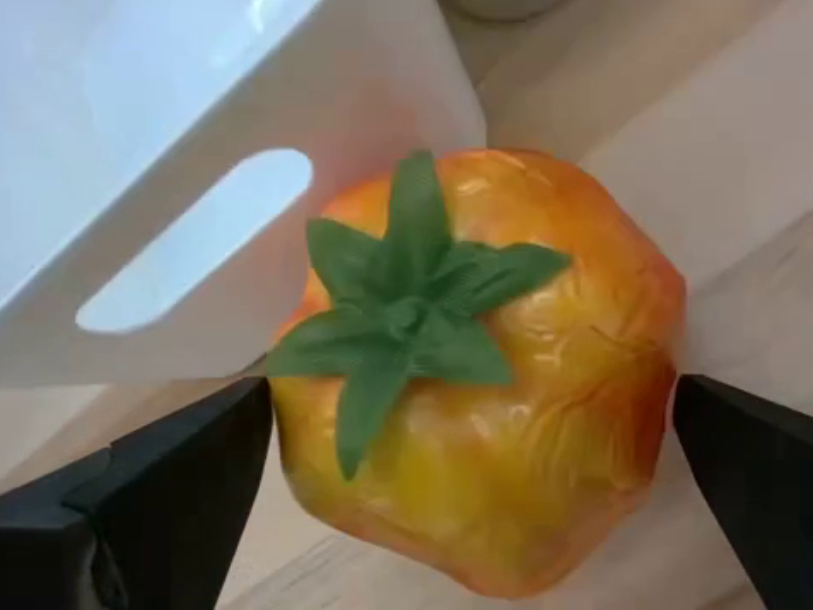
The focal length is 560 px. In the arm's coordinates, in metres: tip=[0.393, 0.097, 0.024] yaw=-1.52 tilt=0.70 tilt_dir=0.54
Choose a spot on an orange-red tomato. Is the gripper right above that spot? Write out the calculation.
Orange-red tomato: at (468, 371)
Spot straight below the gripper: (473, 404)
Error right in the image ≈ 0.009 m
Error up in the image ≈ 0.002 m
Image right, in the arm's axes = (cos(yaw), sin(yaw)) = (cos(-1.52), sin(-1.52)) = (0.051, -0.999)
Image up, in the arm's axes = (-sin(yaw), cos(yaw)) = (0.999, 0.051)
Move = error right × image right + error up × image up = 0.009 × (0.051, -0.999) + 0.002 × (0.999, 0.051) = (0.002, -0.009) m
New position = tip + move = (0.393, 0.097) + (0.002, -0.009) = (0.395, 0.088) m
Distance to move = √(0.002² + (-0.009)²) = 0.009 m
Lined up (within 0.02 m)? 0.009 < 0.02, so yes
